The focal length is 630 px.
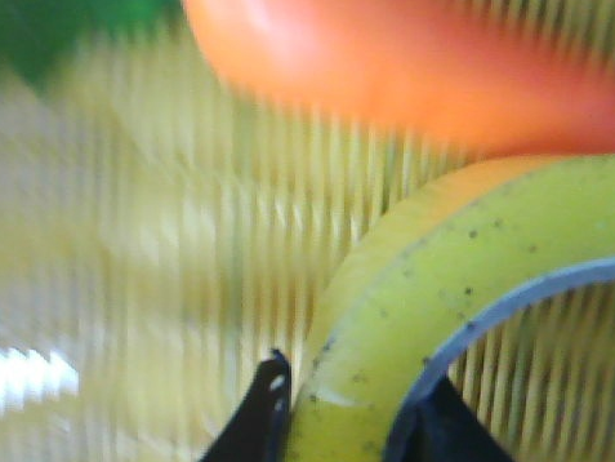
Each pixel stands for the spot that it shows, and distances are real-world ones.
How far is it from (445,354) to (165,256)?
137 millimetres

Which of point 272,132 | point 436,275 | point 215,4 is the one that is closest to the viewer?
point 436,275

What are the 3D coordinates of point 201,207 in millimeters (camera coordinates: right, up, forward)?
(-34, 8, 202)

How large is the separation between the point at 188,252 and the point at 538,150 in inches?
4.32

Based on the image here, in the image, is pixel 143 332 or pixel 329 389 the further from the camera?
pixel 143 332

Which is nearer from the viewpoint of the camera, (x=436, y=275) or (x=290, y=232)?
(x=436, y=275)

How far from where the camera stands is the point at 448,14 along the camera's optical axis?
0.169 m

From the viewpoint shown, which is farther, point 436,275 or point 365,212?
point 365,212

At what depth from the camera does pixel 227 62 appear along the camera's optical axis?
0.168 m

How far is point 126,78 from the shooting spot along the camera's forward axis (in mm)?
202

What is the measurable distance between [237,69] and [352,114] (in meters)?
0.033

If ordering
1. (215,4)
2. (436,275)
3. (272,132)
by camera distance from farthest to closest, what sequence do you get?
(272,132), (215,4), (436,275)

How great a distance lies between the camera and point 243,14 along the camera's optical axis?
0.533ft

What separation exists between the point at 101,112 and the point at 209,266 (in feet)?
0.196

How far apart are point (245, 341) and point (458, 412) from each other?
13.0cm

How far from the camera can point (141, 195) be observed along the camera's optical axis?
0.669 feet

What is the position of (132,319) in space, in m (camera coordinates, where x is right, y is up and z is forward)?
(-0.056, -0.028, 0.206)

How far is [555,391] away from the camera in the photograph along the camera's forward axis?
203 mm

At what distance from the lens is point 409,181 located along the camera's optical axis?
0.657ft

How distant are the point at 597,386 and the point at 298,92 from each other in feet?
0.440

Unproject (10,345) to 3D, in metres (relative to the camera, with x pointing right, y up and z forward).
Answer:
(-0.094, -0.036, 0.206)

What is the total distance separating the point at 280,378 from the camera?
0.101 meters

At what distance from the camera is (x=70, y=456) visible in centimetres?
20.6
